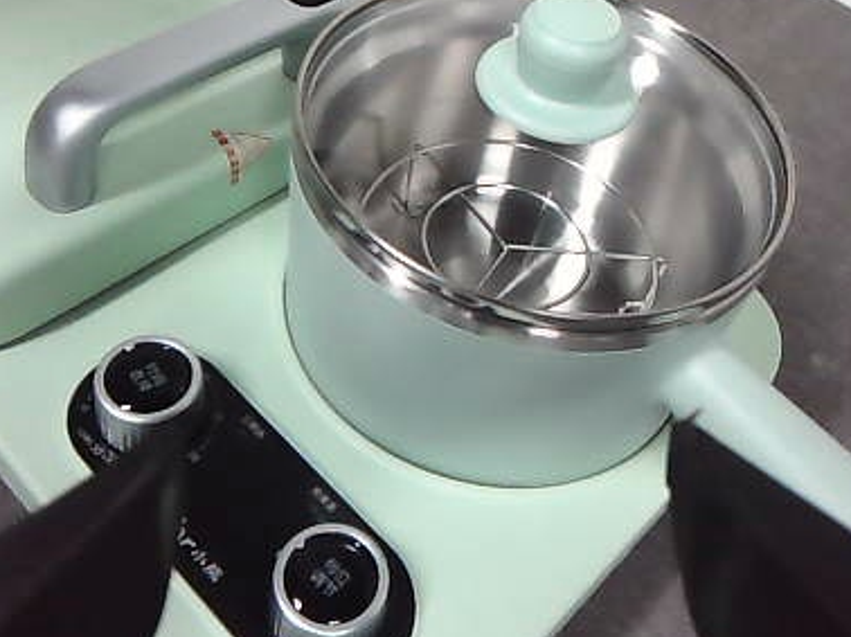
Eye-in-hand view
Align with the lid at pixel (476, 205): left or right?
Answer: I'm going with right.
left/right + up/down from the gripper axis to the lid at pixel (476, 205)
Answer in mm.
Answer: Shift 19 mm to the right and 63 mm down.
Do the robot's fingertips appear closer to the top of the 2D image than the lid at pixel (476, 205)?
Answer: No.
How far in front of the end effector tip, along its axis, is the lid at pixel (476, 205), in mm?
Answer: 255 mm or so.
